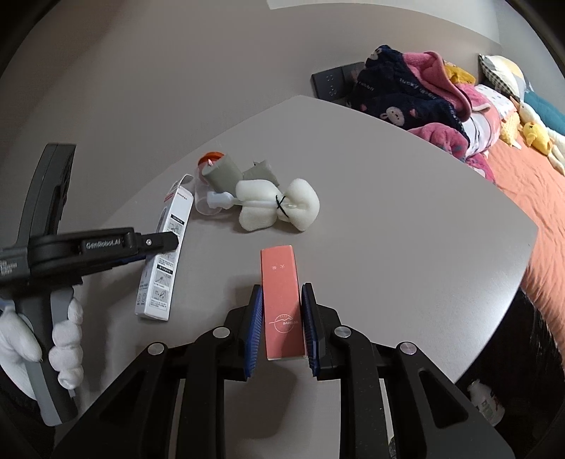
**Question:** camera to the surface at 244,130 longer than camera to the surface at 248,392? (Y/N)
**Answer:** Y

**Question:** Tell me the distance between the surface at 329,119 and the slim coral-pink box at pixel 282,300. In cm, please. Leave out the unit.
**Answer:** 30.4

**Question:** What's the depth to the slim coral-pink box at pixel 282,300 in cm? Leave out the unit.
**Answer:** 10.9

**Question:** Depth to the surface at 362,131, please. In cm, please. Leave out the unit.
**Answer:** 26.2

**Question:** Estimate depth: the surface at 326,139. In cm, please. Leave out the unit.
**Answer:** 27.1

**Question:** Please tell me the depth of the surface at 244,371 as seen from the camera. In cm, please. Leave out the unit.
**Answer:** 6.4

**Question:** Given the surface at 300,108 and the surface at 329,119, return the one closer to the camera.
**Answer:** surface at 329,119

**Question:** How far is the surface at 248,392 to the surface at 300,108 in cm? Leave out the unit.
**Answer:** 42.9

